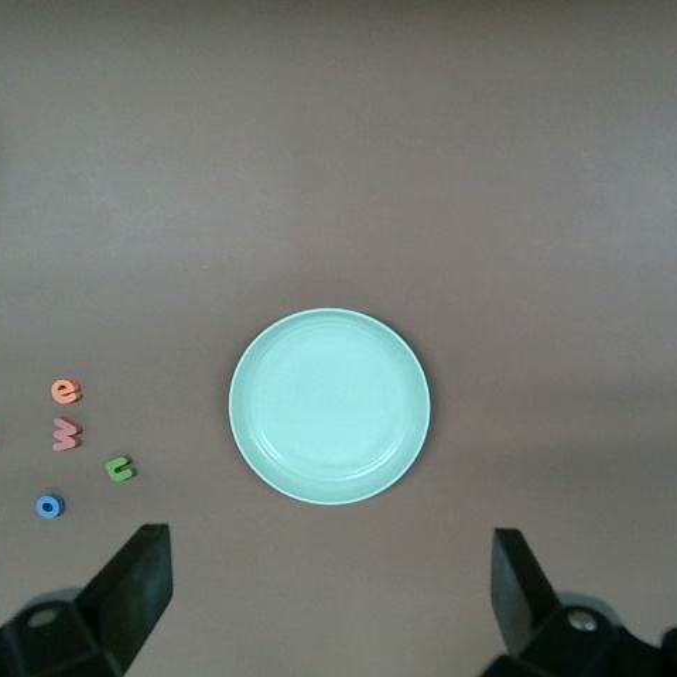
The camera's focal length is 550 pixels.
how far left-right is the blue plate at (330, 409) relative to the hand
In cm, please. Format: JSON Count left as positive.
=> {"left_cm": 2.9}
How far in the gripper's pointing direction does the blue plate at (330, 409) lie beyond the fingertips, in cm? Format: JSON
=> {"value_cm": 39.1}
